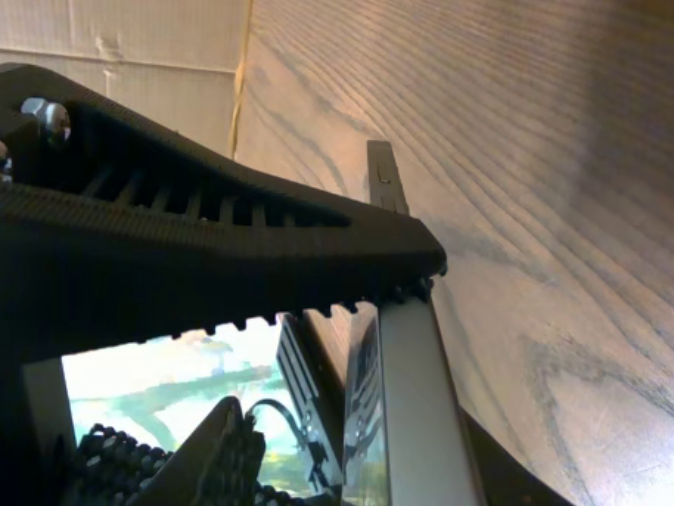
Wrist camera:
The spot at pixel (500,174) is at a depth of 22.7 centimetres.
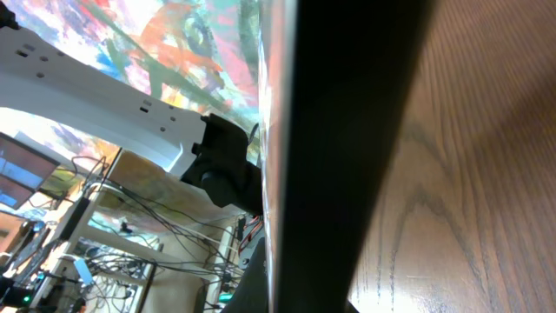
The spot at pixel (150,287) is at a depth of 206.5 centimetres.
